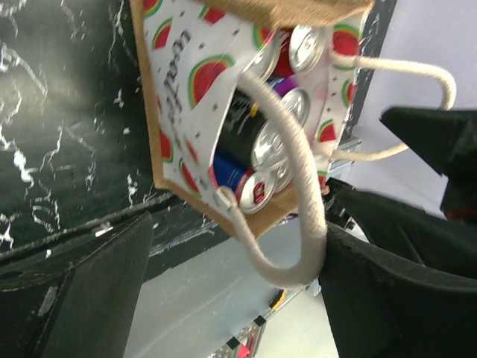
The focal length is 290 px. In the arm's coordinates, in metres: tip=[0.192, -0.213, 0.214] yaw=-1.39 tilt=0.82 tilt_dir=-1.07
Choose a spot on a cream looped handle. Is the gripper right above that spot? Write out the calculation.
Cream looped handle: at (299, 275)
Where the gripper would land: (78, 110)
Error right in the image: about 0.001 m
Error up in the image: about -0.005 m
Image right, in the arm's axes = (cos(yaw), sin(yaw)) = (cos(-1.39), sin(-1.39)) = (0.180, -0.984)
Image up, in the arm's axes = (-sin(yaw), cos(yaw)) = (0.984, 0.180)
Move = error right * image right + error up * image up = 0.001 * (0.180, -0.984) + (-0.005) * (0.984, 0.180) = (-0.005, -0.002) m
Goal = tip + move = (0.192, -0.213) + (-0.005, -0.002) = (0.187, -0.215) m
Distance to move = sqrt((-0.005)^2 + (-0.002)^2) = 0.005 m
Lined up (within 0.02 m)? 0.005 < 0.02, so yes
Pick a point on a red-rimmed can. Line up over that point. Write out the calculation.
Red-rimmed can: at (303, 42)
Where the gripper would land: (78, 110)
Error right in the image: about 0.162 m
Error up in the image: about 0.051 m
Image right, in the arm's axes = (cos(yaw), sin(yaw)) = (cos(-1.39), sin(-1.39)) = (0.180, -0.984)
Image up, in the arm's axes = (-sin(yaw), cos(yaw)) = (0.984, 0.180)
Move = error right * image right + error up * image up = 0.162 * (0.180, -0.984) + 0.051 * (0.984, 0.180) = (0.079, -0.150) m
Goal = tip + move = (0.192, -0.213) + (0.079, -0.150) = (0.271, -0.363) m
Distance to move = sqrt(0.079^2 + (-0.150)^2) = 0.170 m
Lined up before moving (within 0.02 m)? 0.170 >= 0.02, so no
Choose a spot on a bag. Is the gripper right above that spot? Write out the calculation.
Bag: at (196, 45)
Where the gripper would land: (78, 110)
Error right in the image: about 0.067 m
Error up in the image: about 0.058 m
Image right, in the arm's axes = (cos(yaw), sin(yaw)) = (cos(-1.39), sin(-1.39)) = (0.180, -0.984)
Image up, in the arm's axes = (-sin(yaw), cos(yaw)) = (0.984, 0.180)
Move = error right * image right + error up * image up = 0.067 * (0.180, -0.984) + 0.058 * (0.984, 0.180) = (0.069, -0.055) m
Goal = tip + move = (0.192, -0.213) + (0.069, -0.055) = (0.261, -0.268) m
Distance to move = sqrt(0.069^2 + (-0.055)^2) = 0.088 m
Lined up (within 0.02 m)? 0.088 >= 0.02, so no
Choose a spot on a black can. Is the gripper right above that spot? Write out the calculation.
Black can: at (249, 139)
Where the gripper would land: (78, 110)
Error right in the image: about 0.071 m
Error up in the image: about -0.002 m
Image right, in the arm's axes = (cos(yaw), sin(yaw)) = (cos(-1.39), sin(-1.39)) = (0.180, -0.984)
Image up, in the arm's axes = (-sin(yaw), cos(yaw)) = (0.984, 0.180)
Move = error right * image right + error up * image up = 0.071 * (0.180, -0.984) + (-0.002) * (0.984, 0.180) = (0.011, -0.070) m
Goal = tip + move = (0.192, -0.213) + (0.011, -0.070) = (0.203, -0.283) m
Distance to move = sqrt(0.011^2 + (-0.070)^2) = 0.071 m
Lined up (within 0.02 m)? 0.071 >= 0.02, so no
